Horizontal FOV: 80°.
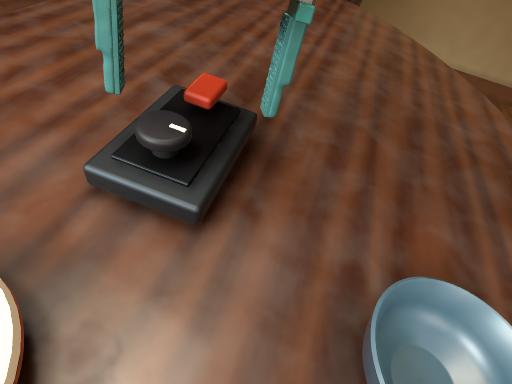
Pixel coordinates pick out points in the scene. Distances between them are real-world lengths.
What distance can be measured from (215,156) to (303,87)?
0.792ft

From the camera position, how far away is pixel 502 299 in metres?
0.264

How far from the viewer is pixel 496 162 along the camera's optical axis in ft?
1.365

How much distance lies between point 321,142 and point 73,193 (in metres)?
0.261

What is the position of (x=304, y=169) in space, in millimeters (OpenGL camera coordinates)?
(52, 24, -324)

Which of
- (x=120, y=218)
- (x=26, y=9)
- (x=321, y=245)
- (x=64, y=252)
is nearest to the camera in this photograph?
(x=64, y=252)

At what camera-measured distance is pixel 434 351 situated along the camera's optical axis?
8.33 inches

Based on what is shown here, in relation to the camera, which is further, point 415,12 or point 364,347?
point 415,12

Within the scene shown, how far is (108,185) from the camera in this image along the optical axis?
0.236 m

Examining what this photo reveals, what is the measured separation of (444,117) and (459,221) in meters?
0.229

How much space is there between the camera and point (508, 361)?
0.192 meters

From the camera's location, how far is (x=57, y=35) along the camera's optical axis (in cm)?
40.8

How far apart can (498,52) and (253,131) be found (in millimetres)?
2980

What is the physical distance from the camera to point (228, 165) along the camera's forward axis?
0.267 m

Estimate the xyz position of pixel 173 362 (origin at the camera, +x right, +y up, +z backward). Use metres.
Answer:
(-0.049, -0.102, -0.182)

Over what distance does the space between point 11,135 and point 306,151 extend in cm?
28.7

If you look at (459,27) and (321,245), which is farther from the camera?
(459,27)

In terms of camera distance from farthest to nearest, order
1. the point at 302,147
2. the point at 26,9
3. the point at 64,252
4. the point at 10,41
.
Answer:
the point at 26,9
the point at 10,41
the point at 302,147
the point at 64,252

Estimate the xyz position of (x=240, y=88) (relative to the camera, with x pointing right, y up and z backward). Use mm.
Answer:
(-21, 139, -408)

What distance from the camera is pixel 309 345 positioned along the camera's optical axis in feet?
0.672

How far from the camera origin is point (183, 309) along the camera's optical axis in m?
0.203

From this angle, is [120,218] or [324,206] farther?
[324,206]

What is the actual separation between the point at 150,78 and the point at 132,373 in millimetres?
327
